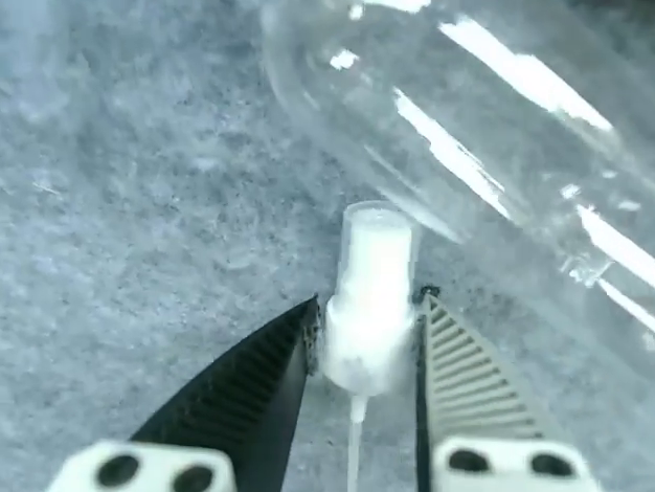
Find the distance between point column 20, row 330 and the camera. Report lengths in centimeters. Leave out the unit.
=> 13.9
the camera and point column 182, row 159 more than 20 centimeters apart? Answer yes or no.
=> No
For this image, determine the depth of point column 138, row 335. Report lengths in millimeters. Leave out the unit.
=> 137
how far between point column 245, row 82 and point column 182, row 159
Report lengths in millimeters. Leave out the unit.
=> 24
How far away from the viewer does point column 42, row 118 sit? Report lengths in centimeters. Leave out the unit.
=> 11.1
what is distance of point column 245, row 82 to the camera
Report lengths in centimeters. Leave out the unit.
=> 10.4
